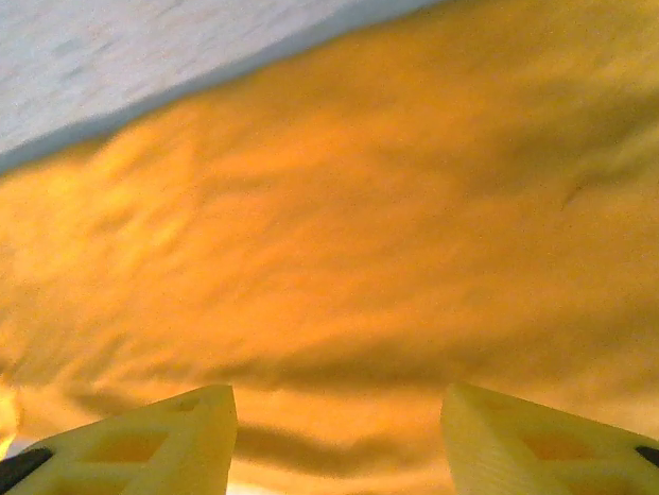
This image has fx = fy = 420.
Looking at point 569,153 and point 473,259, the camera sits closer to point 569,153.
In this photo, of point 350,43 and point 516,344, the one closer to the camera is point 350,43.
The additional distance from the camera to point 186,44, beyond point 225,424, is 4.4 centimetres.
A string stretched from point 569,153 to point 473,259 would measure 4.0 centimetres.
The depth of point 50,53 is 15.1 centimetres.
